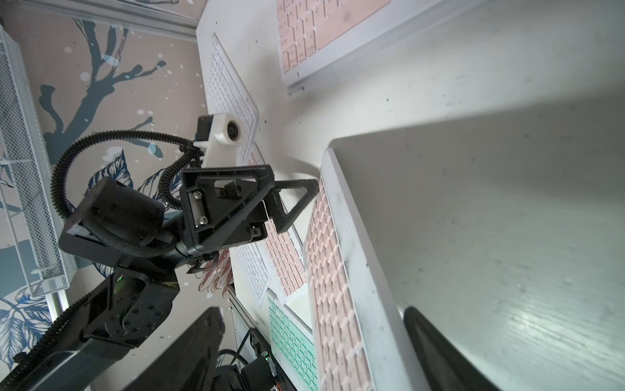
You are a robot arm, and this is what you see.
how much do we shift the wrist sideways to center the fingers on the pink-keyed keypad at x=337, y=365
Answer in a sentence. The left/right displacement of the pink-keyed keypad at x=337, y=365 relative to the tool tip is 1.5 cm right.
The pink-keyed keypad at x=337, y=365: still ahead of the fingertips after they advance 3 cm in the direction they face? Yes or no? No.
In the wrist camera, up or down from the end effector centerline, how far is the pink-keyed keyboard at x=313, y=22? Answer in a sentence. To bring the jaws onto the pink-keyed keyboard at x=313, y=22 vertically in the wrist view, the gripper should travel 13.2 cm up.
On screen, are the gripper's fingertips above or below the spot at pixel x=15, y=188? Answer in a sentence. In the picture, the gripper's fingertips are below the spot at pixel x=15, y=188.
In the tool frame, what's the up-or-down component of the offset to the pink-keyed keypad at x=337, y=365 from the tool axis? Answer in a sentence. To line the gripper up with the pink-keyed keypad at x=337, y=365 in its own frame, it must move 6.0 cm down.
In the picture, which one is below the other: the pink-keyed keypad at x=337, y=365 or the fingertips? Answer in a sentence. In the picture, the pink-keyed keypad at x=337, y=365 is below the fingertips.
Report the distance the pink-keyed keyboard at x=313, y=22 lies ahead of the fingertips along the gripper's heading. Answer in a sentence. In the gripper's forward direction, the gap from the tips to the pink-keyed keyboard at x=313, y=22 measures 20.7 cm.
